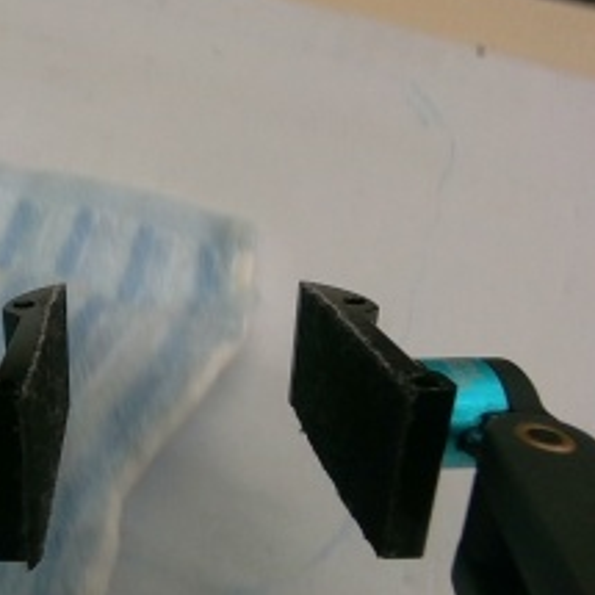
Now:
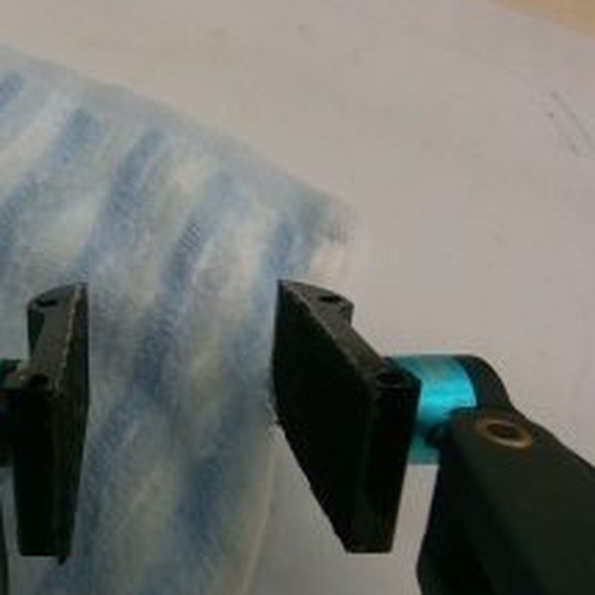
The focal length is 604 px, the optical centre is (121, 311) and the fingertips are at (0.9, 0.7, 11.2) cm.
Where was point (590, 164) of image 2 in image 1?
[439, 133]
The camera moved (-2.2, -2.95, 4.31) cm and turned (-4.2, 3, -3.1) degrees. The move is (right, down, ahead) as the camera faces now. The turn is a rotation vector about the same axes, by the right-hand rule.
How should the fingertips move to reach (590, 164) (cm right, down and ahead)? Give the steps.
In image 1: (439, 133)
Lens distortion: small
Without the rotation = (439, 133) rotated by (4.2, -3, 3.1) degrees = (417, 106)
Parallax in x = 417 - 590 = -173 px
Pixels from centre = 417 - 121 = 296 px
Depth = (focal length * move right - pixels from centre * move ahead) / parallax = (604 * (-2.2) - 296 * 4.31) / (-173) = (-1328.8 - 1275.76) / (-173) = -2604.56 / (-173) = 15.1 cm
Right of the camera ≈ 11.9 cm
Down from the camera ≈ -3.7 cm
From the fingertips = (right, down, depth) - fingertips = (11.9, -3.7, 15.1) - (0.9, 0.7, 11.2) = (11.0, -4.4, 3.9) cm
Would closing now pinch that exact spot? no
